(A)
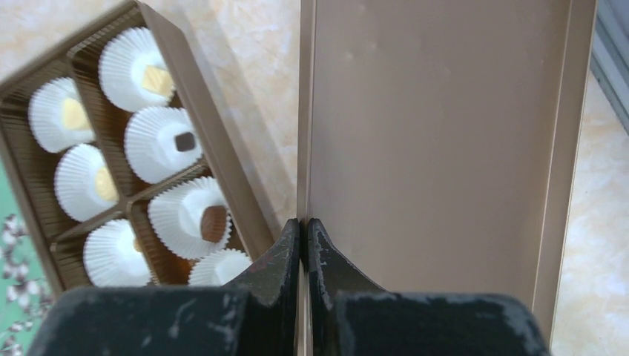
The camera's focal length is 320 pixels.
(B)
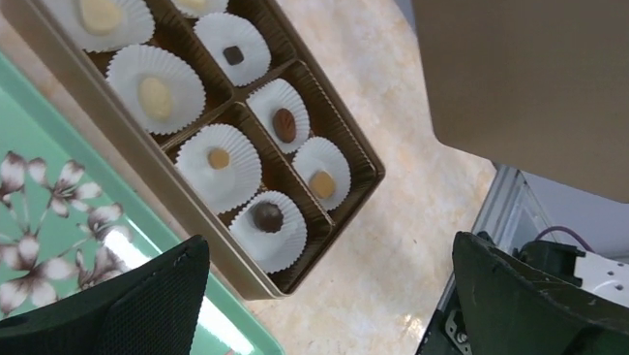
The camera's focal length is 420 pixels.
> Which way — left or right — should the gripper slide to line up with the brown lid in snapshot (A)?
left
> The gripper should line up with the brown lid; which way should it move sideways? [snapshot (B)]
right
